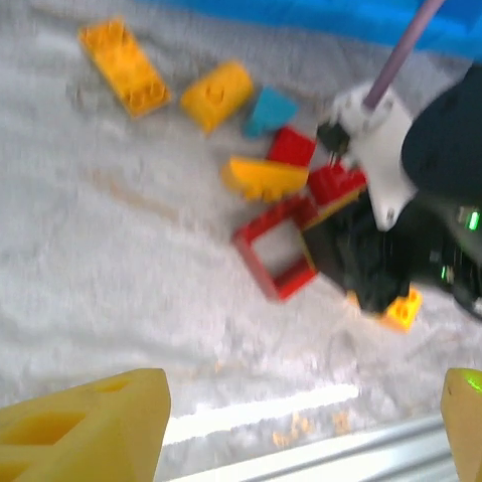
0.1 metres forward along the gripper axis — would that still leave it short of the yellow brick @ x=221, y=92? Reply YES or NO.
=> YES
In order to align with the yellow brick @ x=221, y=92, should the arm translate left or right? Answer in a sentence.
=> In the photo, the yellow brick @ x=221, y=92 is found to the left of the gripper.
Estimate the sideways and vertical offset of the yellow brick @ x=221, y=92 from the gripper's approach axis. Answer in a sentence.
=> The gripper should go 0.060 metres to the left and 0.046 metres up.
